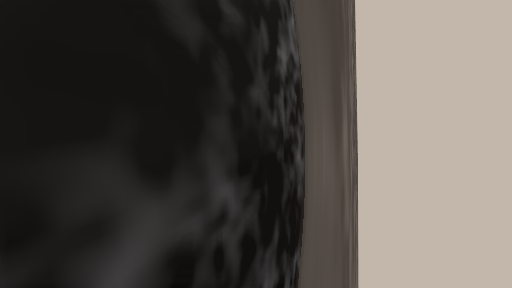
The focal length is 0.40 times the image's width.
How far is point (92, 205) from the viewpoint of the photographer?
7.5 centimetres

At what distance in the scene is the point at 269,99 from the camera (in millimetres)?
227

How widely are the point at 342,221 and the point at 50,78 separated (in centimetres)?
9.7

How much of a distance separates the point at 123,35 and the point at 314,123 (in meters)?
0.095

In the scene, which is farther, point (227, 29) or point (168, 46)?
point (227, 29)

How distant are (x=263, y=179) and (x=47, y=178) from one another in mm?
163

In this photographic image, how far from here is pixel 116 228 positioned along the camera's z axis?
0.082 meters

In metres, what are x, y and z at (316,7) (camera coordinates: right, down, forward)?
(0.007, -0.017, 0.026)

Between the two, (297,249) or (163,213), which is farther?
(297,249)

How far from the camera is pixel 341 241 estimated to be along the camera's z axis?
56 mm

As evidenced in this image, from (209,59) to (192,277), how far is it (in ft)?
0.424

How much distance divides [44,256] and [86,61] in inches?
2.48

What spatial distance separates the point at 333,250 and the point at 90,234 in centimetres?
8.1

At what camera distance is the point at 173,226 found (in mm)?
107

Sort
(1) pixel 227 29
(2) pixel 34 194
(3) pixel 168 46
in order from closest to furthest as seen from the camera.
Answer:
(2) pixel 34 194 < (3) pixel 168 46 < (1) pixel 227 29

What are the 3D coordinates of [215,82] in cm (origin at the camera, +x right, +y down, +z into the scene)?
(-2.7, -4.1, 14.1)

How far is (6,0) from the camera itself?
57mm

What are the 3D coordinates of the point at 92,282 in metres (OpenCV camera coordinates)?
(-0.057, 0.048, 0.074)

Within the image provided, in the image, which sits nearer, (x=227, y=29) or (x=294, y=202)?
(x=227, y=29)

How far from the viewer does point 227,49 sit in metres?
0.155

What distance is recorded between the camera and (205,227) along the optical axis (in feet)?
0.424

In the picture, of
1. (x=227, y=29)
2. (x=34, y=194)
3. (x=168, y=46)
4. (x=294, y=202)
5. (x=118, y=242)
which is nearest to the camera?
(x=34, y=194)

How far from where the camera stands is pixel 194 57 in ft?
0.403
